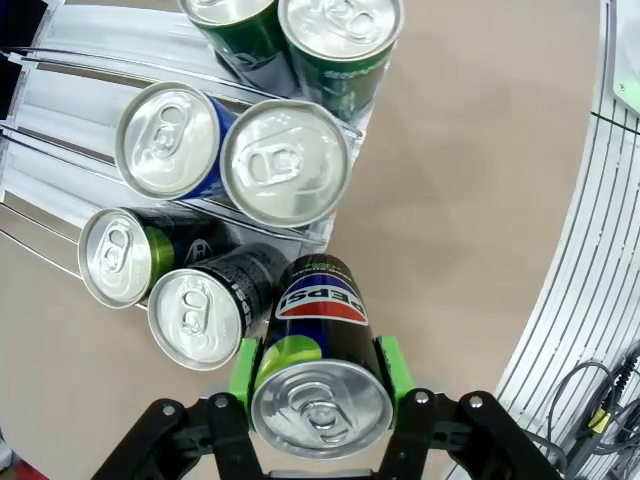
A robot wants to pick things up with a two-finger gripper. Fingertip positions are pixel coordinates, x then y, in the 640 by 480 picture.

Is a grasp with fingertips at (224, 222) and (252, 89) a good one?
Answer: Yes

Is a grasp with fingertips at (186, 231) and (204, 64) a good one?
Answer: Yes

